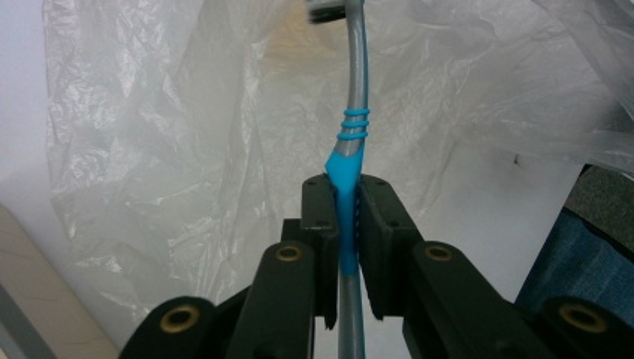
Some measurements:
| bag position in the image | (187, 150) |
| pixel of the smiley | No smiley in this image. |
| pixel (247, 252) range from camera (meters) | 0.219 |
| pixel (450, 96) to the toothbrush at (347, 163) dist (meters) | 0.222 |
